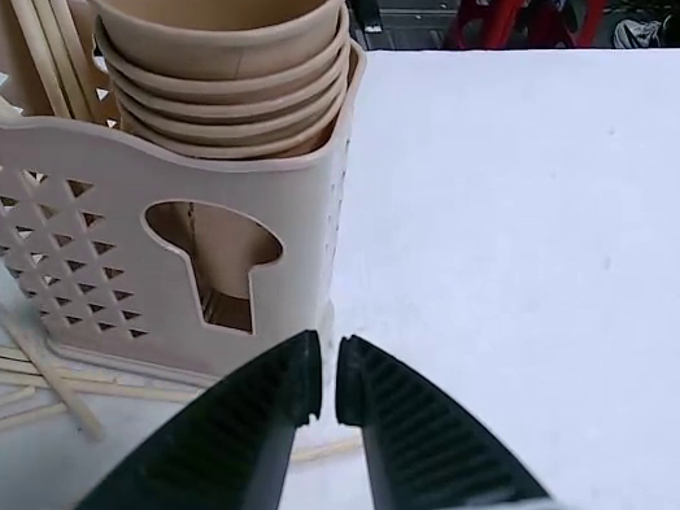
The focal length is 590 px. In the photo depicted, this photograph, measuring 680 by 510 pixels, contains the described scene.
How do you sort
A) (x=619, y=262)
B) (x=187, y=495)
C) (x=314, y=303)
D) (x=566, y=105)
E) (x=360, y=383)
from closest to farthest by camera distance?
(x=187, y=495), (x=360, y=383), (x=314, y=303), (x=619, y=262), (x=566, y=105)

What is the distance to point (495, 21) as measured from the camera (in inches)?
48.02

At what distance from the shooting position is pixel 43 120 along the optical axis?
17.0 cm

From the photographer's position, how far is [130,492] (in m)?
0.085

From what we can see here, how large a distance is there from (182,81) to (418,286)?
0.702 feet

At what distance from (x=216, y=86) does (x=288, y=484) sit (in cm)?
18.8

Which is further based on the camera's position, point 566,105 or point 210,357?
point 566,105

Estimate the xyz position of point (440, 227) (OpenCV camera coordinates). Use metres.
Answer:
(0.062, -0.017, 0.367)

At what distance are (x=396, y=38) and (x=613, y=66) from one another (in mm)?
1160

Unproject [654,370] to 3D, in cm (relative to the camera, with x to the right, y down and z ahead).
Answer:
(16.7, 6.1, 31.4)

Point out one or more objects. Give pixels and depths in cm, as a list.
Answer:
- basket (131, 221): 19.8 cm

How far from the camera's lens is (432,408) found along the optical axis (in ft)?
0.367

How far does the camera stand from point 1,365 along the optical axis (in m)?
0.295

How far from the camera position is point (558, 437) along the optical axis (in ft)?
0.947

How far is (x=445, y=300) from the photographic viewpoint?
1.097 feet

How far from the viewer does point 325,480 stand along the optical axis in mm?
271

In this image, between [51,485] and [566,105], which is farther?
[566,105]

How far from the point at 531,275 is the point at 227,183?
229mm
